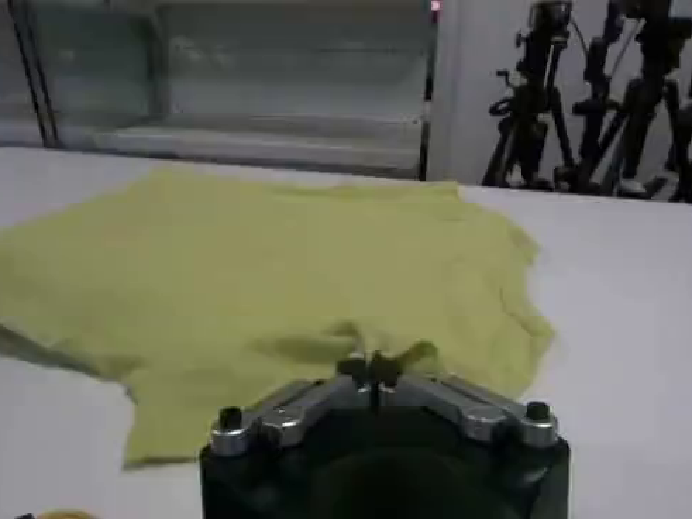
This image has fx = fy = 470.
viewer distance to point [355, 92]: 1.433 m
point-to-point distance point [579, 485]–point [625, 452]: 0.038 m
point [207, 231] vs point [579, 485] farther: Point [207, 231]
measured depth of point [625, 452]: 0.226 m
camera depth of point [236, 344]: 0.301 m
foreground pick, point [657, 31] vs point [579, 447]: Point [579, 447]
